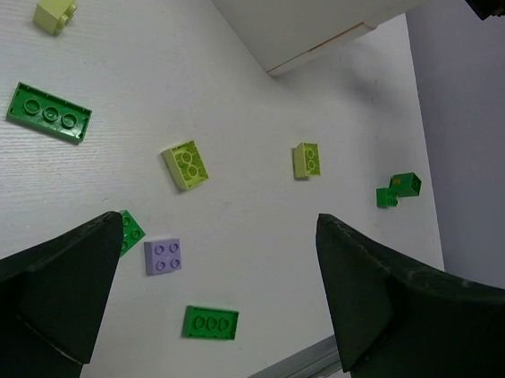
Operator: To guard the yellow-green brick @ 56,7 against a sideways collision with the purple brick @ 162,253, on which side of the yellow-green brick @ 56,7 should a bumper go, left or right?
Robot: right
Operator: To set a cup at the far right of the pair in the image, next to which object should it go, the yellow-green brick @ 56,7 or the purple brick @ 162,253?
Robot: the purple brick
